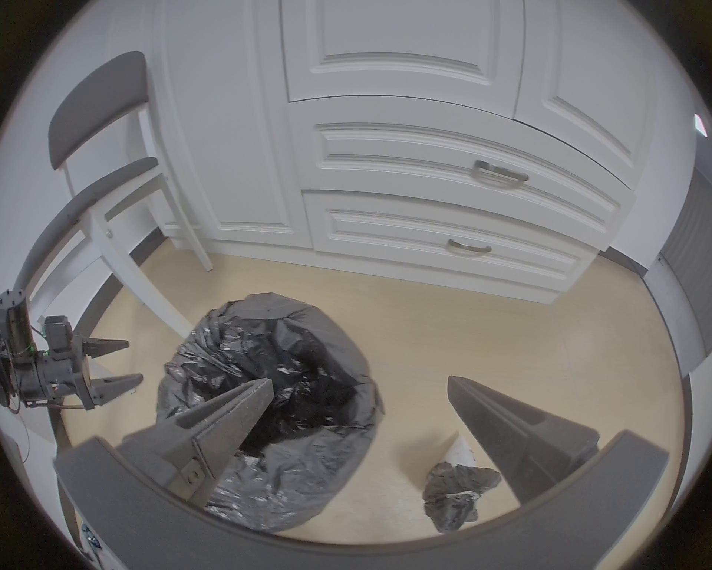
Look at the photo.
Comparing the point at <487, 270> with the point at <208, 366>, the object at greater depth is the point at <487, 270>.
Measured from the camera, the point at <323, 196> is 40 cm away.
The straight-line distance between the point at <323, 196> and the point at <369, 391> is 39 cm.
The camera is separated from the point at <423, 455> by 27 cm.
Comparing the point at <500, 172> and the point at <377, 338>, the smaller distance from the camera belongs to the point at <500, 172>.
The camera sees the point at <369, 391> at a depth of 16 cm.
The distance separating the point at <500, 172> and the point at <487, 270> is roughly 26 cm.
